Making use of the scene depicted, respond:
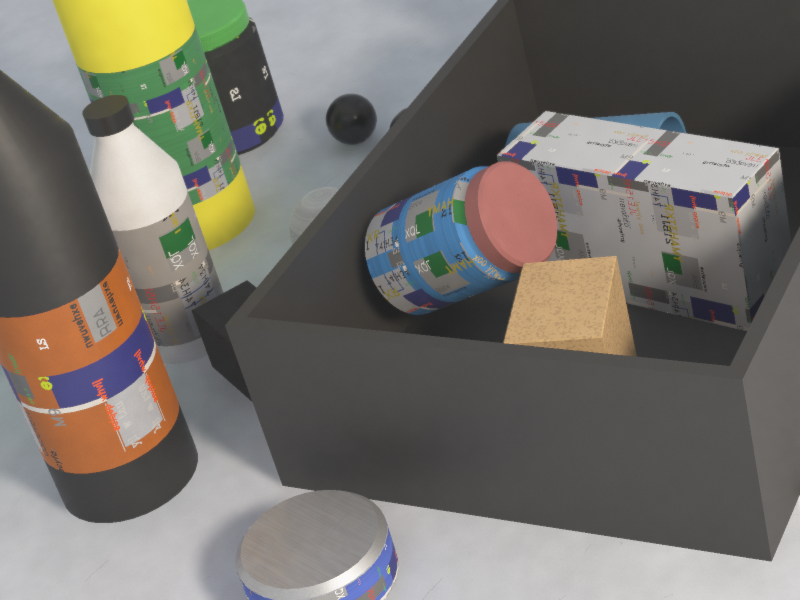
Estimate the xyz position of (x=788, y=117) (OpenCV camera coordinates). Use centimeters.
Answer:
(26.6, -12.5, 121.3)

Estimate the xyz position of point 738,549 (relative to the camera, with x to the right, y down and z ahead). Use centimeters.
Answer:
(17.5, 12.9, 91.6)

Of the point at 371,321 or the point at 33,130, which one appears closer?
the point at 33,130

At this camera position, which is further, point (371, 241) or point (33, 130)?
point (371, 241)

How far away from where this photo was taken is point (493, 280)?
3.412ft

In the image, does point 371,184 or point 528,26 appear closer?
point 371,184

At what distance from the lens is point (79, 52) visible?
1226 millimetres

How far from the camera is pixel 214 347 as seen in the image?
114.6cm

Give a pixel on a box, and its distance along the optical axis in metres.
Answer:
[664,211], 1.052 metres

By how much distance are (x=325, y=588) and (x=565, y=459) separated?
0.143 m

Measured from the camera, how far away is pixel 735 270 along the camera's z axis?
104.3 cm

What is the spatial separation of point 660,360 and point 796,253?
10.5cm

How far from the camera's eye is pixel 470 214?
1.020 m

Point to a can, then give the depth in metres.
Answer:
[318,550], 0.947 metres

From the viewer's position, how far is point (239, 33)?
137.1 cm

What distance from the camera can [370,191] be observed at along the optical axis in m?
1.102

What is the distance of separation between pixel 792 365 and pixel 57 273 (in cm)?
39.7

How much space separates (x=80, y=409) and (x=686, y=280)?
36.9 centimetres

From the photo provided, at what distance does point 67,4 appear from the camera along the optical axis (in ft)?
3.938
